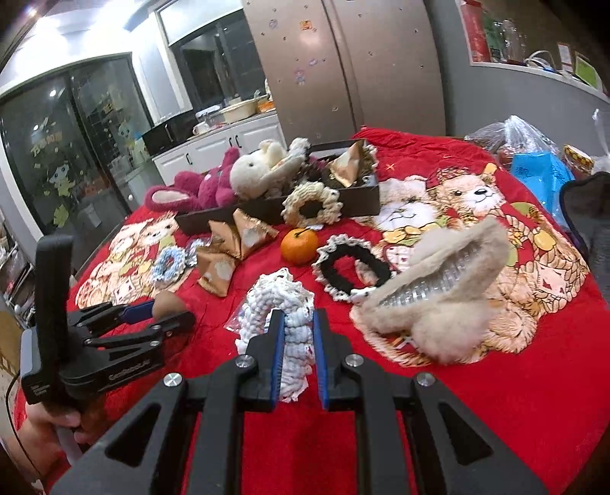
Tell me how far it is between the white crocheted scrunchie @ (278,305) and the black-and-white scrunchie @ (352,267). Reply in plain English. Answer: Taking depth into account, the white crocheted scrunchie @ (278,305) and the black-and-white scrunchie @ (352,267) are 4.5 inches apart.
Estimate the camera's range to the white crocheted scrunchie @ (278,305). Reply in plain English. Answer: The camera sees the white crocheted scrunchie @ (278,305) at a depth of 5.0 inches.
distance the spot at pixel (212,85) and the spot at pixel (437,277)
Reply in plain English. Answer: The spot at pixel (212,85) and the spot at pixel (437,277) are 95.4 inches apart.
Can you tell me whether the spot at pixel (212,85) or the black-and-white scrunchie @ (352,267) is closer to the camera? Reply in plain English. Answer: Checking the spot at pixel (212,85) against the black-and-white scrunchie @ (352,267), the one with less depth is the black-and-white scrunchie @ (352,267).
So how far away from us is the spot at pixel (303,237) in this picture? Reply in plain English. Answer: The photo places the spot at pixel (303,237) at a depth of 9.4 inches.
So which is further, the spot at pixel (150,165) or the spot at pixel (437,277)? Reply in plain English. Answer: From the camera's viewpoint, the farther of the spot at pixel (150,165) and the spot at pixel (437,277) is the spot at pixel (150,165).
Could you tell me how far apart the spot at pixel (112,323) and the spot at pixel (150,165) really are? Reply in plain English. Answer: The distance from the spot at pixel (112,323) to the spot at pixel (150,165) is 91.1 inches.
